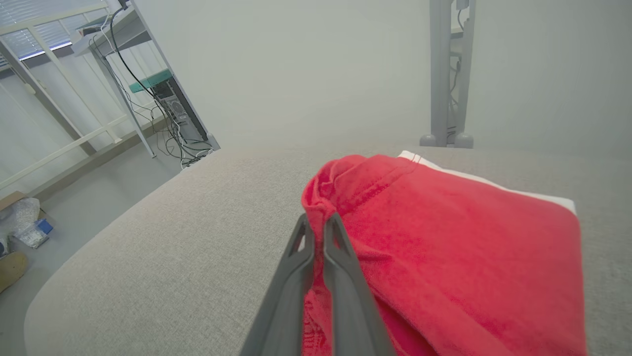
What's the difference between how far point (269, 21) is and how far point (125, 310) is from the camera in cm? 36
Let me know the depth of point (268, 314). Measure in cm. 6
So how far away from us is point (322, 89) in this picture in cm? 67
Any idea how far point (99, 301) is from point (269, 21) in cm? 68
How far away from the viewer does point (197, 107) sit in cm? 104
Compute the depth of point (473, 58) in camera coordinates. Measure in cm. 46
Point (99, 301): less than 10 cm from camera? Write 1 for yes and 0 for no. 0
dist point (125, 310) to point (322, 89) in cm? 63
